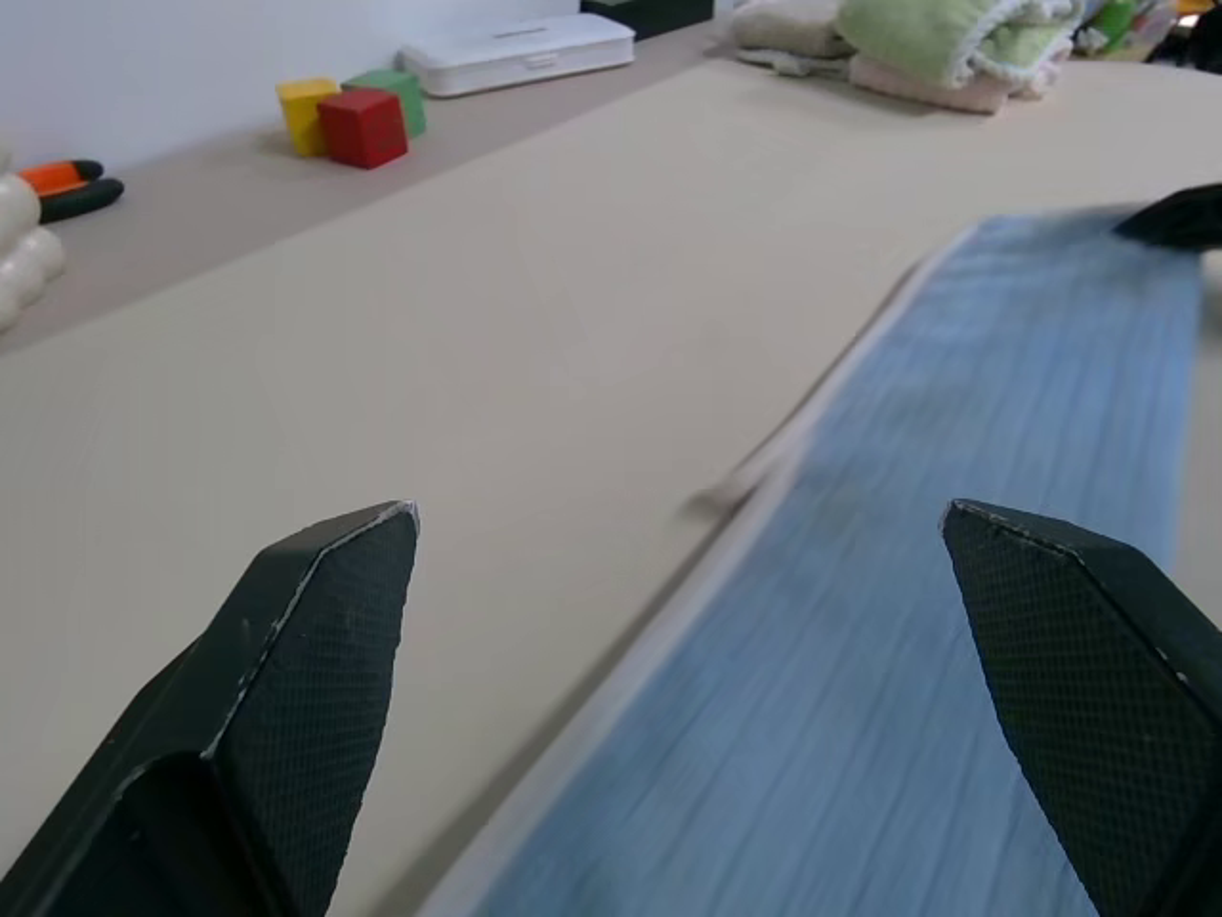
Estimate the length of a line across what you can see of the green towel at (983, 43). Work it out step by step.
Real size ≈ 16.8 cm
Opposite edges: (850, 43), (1068, 43)
Size in pixels = 1068 − 850 = 218 px
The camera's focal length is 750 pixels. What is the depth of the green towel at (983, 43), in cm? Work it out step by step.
Distance from the camera = focal length × real size / size in pixels = 750 × 16.8 / 218 = 57.8 cm
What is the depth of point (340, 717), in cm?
7.4
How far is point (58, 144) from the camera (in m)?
0.481
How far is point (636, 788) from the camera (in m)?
0.163
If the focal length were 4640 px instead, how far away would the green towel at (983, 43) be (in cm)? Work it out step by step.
Distance from the camera = focal length × real size / size in pixels = 4640 × 16.8 / 218 = 357.6 cm
